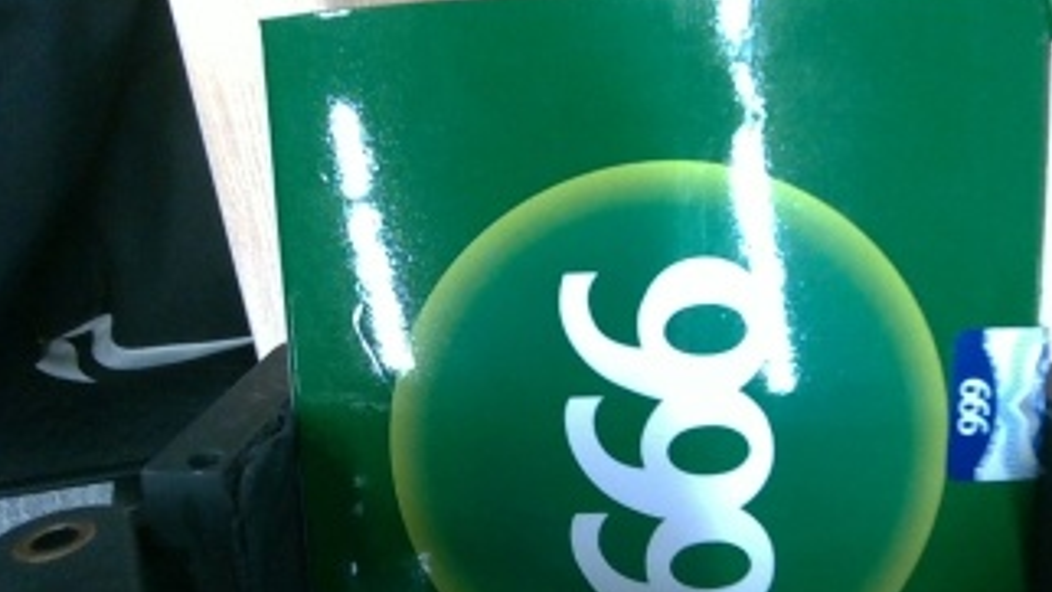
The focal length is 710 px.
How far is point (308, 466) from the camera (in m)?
0.07
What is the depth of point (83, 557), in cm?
6.0
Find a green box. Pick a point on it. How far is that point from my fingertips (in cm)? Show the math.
Where the fingertips would meet: pixel (636, 358), depth ≈ 11.2 cm
Green box: pixel (661, 204), depth ≈ 6.8 cm
Ahead = object depth - fingertip depth = 6.8 - 11.2 = -4.4 cm
Right of the fingertips ≈ -0.1 cm
Down from the fingertips ≈ -1.7 cm
Total distance = sqrt(ahead^2 + right^2 + down^2) = sqrt((-4.4)^2 + (-0.1)^2 + (-1.7)^2) = 4.7 cm
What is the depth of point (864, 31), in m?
0.07
